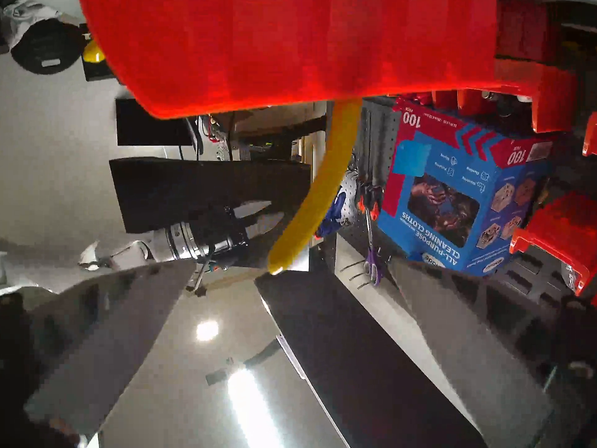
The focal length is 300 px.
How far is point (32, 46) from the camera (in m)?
1.524
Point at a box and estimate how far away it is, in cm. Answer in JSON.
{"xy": [462, 183], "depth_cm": 38.1}
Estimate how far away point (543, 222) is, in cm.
33.3
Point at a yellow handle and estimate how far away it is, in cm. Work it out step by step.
Location: (294, 239)
Endpoints: (282, 270), (357, 99)
Size in pixels = sqrt((357 - 282)^2 + (270 - 99)^2) = 187 px
Real size ≈ 6.5 cm
Distance from the camera = focal length * real size / size in pixels = 300 * 6.5 / 187 = 10.4 cm
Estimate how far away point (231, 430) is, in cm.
176.9
